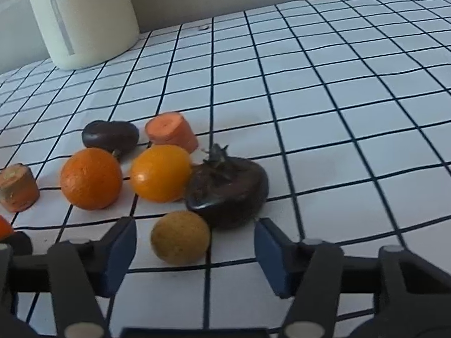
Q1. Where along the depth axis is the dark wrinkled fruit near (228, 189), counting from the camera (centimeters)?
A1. 18.1

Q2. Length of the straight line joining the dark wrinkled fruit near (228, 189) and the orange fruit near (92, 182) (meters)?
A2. 0.082

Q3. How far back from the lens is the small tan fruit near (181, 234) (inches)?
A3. 6.5

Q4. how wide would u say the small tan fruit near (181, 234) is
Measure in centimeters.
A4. 2.8

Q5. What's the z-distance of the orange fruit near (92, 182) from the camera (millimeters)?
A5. 211

